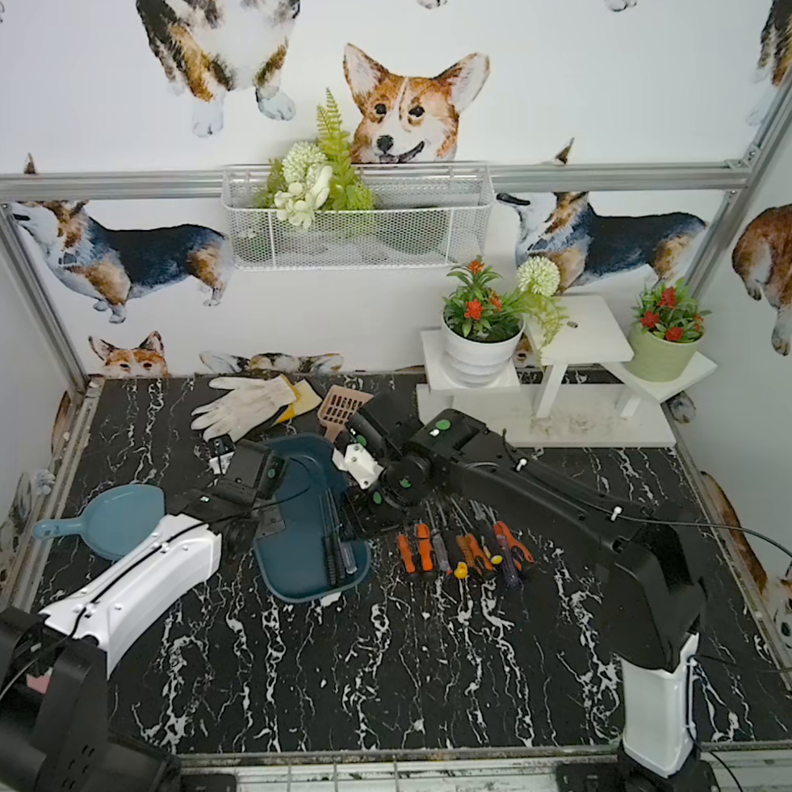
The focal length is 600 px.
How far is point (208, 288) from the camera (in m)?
1.12
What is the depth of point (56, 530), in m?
0.99
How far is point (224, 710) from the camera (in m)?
0.83
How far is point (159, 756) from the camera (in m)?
0.64
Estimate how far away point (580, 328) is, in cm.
99.3
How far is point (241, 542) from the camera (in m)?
0.65
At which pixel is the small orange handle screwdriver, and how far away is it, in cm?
(475, 546), 96.7 cm
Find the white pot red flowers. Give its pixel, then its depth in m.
(482, 325), 0.889 m
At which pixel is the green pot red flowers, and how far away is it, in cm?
(664, 336), 93.9 cm
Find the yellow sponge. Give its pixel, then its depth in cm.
(306, 396), 119.3 cm
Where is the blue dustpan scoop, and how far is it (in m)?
(106, 521), 1.029 m
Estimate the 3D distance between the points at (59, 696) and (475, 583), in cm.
66.8
